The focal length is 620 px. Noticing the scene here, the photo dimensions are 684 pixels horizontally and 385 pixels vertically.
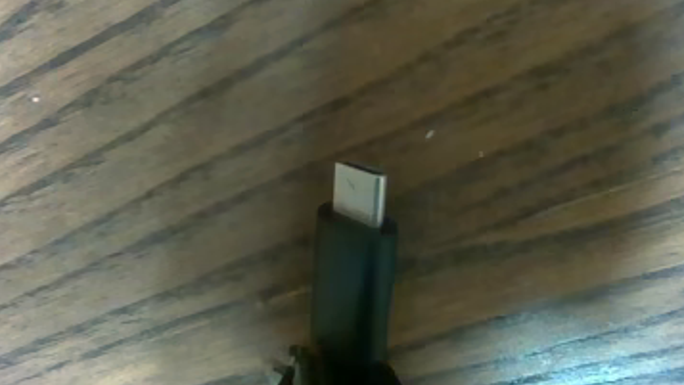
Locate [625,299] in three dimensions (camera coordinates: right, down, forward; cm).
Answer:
(4.0, 1.5, 8.7)

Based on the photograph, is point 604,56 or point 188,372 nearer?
point 604,56

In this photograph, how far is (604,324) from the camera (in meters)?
0.089

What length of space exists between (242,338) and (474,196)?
43mm

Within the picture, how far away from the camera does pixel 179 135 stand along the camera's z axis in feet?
0.295

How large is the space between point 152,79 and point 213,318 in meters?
0.038

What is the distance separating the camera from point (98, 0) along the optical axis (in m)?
0.085

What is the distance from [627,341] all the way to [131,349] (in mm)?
77

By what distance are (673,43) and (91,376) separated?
0.102 m

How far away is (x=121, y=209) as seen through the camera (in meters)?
0.095

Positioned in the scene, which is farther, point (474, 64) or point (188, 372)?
point (188, 372)

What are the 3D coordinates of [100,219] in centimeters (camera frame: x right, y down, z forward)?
(-3.7, 0.4, 9.7)

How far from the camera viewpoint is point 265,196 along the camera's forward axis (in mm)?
91

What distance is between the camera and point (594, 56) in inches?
3.04

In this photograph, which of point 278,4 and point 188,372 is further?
point 188,372

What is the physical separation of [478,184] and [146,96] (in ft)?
0.159

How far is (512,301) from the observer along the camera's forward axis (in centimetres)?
9.0

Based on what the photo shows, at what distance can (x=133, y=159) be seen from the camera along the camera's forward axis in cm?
9.2

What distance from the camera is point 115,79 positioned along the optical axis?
0.089 m

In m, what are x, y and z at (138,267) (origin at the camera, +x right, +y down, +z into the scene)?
(-0.032, 0.012, 0.098)
